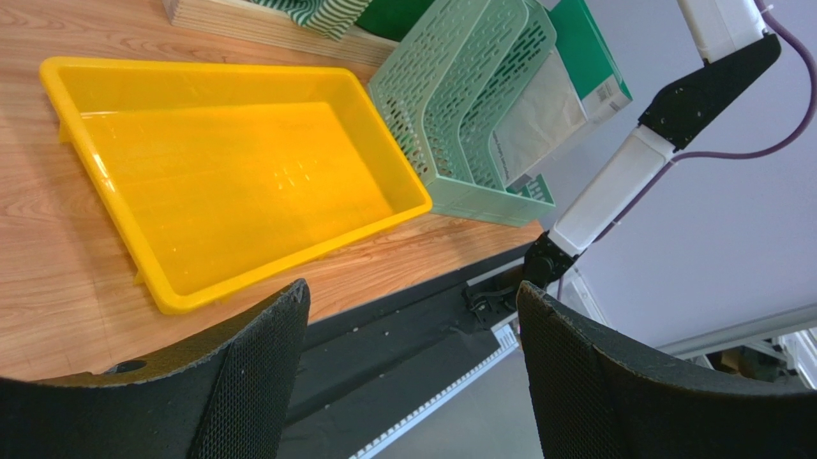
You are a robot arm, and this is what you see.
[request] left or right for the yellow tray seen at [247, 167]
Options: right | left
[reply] left
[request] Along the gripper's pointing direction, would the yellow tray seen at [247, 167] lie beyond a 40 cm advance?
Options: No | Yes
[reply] No
